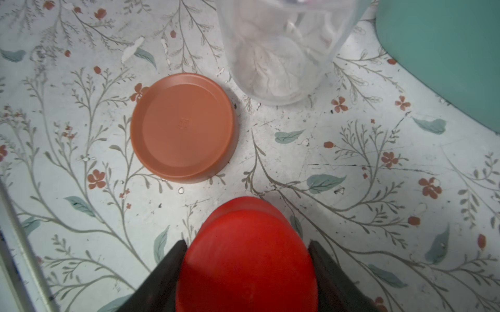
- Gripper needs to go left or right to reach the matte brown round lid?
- Left.
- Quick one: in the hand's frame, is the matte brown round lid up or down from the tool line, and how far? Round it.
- Up: 4 centimeters.
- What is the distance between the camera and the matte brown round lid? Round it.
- ~14 centimeters.
